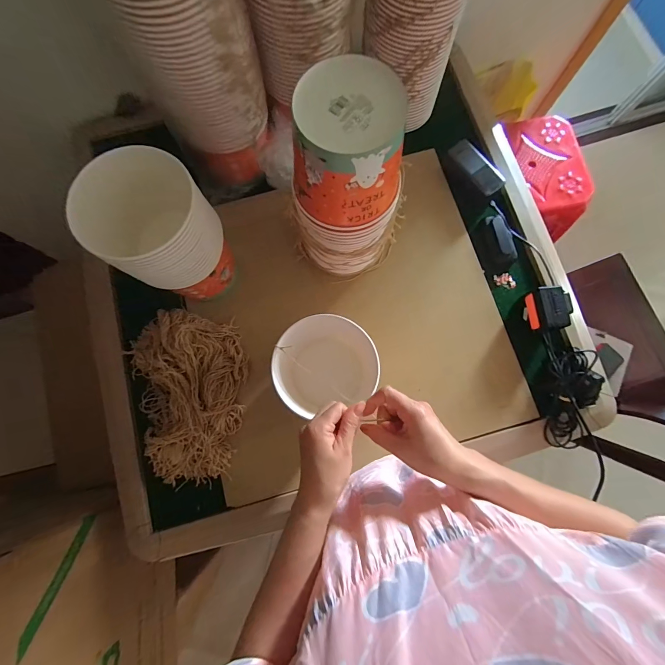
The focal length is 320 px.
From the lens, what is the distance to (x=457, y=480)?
330 millimetres

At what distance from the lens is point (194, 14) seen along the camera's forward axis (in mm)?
373

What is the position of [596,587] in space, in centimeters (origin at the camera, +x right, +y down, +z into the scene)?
(18.1, 17.4, 22.2)

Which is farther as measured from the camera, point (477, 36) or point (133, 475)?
point (477, 36)

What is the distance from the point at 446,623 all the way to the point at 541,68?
5.305 feet

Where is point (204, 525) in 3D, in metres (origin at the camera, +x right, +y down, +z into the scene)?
(-0.232, 0.349, 0.587)

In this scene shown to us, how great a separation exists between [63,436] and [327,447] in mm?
970

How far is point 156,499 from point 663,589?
26.42 inches

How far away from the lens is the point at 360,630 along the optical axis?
242 mm

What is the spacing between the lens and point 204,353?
597mm

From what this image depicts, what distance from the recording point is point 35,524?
0.535 m

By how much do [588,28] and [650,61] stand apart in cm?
123.8

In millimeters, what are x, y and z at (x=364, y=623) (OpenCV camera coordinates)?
(24, 221, 246)

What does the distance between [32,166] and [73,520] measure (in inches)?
39.85

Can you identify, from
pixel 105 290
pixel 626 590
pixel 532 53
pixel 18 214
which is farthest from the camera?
pixel 532 53

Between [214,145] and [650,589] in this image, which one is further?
[214,145]

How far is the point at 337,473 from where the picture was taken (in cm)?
33.5

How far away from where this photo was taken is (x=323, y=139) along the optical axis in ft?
1.170

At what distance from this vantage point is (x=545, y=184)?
2.917 feet

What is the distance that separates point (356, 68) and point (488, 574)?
51.6 cm

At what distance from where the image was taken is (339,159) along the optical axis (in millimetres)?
362

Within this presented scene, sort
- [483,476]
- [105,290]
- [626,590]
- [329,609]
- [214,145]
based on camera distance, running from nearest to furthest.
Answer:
[626,590] < [329,609] < [483,476] < [214,145] < [105,290]

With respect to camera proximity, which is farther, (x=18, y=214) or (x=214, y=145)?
(x=18, y=214)
